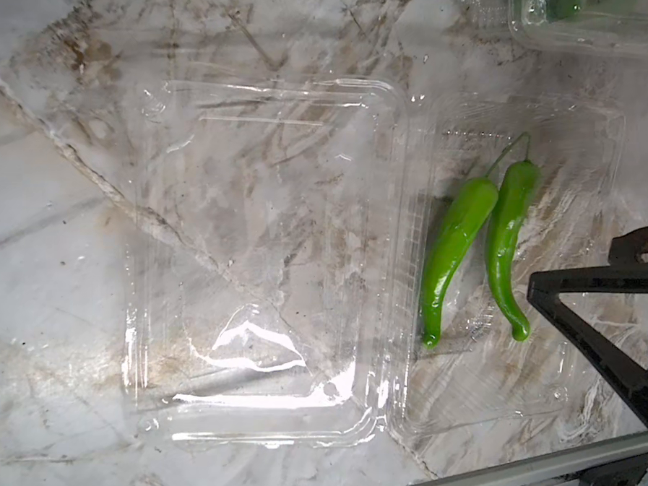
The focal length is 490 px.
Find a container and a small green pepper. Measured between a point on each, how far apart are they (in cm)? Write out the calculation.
Container: pixel (274, 262), depth: about 27.0 cm
Small green pepper: pixel (519, 181), depth: about 30.2 cm
Offset across the image: about 16.0 cm
Depth offset = 30.2 - 27.0 = 3.2 cm
Straight-line distance = sqrt(offset across the image^2 + depth offset^2) = sqrt(16.0^2 + 3.2^2) = 16.3 cm
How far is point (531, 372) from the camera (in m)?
0.37
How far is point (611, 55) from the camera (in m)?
0.33
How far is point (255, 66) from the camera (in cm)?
24.2
